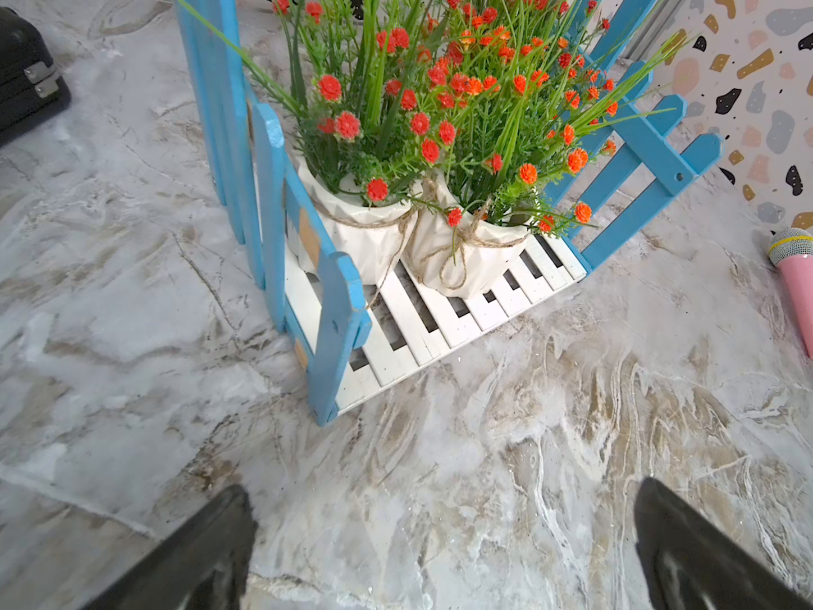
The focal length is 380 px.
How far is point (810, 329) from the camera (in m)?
0.471
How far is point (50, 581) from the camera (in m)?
0.182
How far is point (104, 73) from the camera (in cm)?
32.6
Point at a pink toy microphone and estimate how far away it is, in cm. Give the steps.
Position in the image: (792, 253)
Endpoints: (789, 228), (809, 355)
Apparent size = √((809 − 789)² + (355 − 228)²) = 129 px
Actual size ≈ 16.5 cm
Depth = focal length × actual size / apparent size = 380 × 16.5 / 129 = 48.6 cm
